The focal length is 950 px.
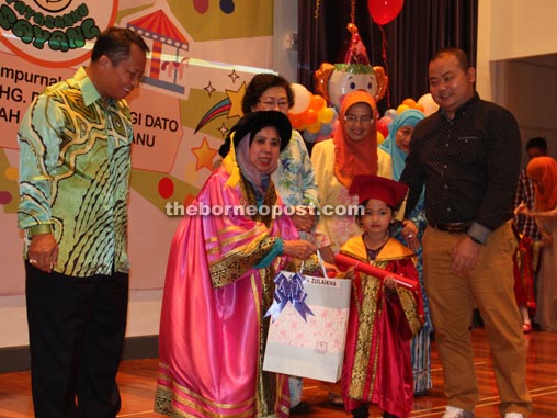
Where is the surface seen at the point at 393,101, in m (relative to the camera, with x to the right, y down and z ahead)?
(0.92, -0.86, 7.61)

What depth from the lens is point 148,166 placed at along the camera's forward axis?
640 cm

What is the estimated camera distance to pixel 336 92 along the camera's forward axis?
603 centimetres

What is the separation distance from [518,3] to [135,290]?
4.59 m

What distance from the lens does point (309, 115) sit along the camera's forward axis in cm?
601

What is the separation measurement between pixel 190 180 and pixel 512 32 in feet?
12.3

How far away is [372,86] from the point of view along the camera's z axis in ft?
20.0

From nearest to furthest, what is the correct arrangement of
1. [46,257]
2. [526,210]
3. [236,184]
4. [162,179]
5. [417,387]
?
[46,257] → [236,184] → [417,387] → [162,179] → [526,210]

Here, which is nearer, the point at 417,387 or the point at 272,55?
the point at 417,387

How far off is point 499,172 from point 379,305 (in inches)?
29.6

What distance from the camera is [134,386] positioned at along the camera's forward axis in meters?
5.19

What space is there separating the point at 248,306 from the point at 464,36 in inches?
213

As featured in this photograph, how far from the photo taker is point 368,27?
24.4 ft

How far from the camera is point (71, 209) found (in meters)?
3.37

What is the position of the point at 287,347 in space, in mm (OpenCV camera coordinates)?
(36, 527, 3616)

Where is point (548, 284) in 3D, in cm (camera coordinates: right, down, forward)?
(248, 69, 872)

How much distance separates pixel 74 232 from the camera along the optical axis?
11.1 feet

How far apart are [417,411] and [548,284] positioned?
4.53 m

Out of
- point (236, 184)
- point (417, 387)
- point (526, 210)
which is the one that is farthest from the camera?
point (526, 210)

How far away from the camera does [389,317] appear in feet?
13.2

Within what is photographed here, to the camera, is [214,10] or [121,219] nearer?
[121,219]

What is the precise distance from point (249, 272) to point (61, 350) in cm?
85

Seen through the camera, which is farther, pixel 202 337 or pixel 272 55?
pixel 272 55
